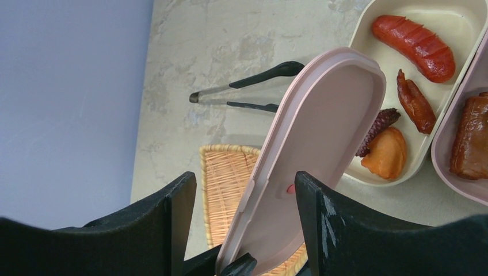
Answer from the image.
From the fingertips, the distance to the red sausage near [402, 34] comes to 22 cm.
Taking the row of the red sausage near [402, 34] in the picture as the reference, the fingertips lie below it.
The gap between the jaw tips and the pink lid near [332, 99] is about 7 cm.
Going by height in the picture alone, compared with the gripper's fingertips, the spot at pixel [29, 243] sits lower.
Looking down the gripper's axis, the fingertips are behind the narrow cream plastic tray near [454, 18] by 16 cm.
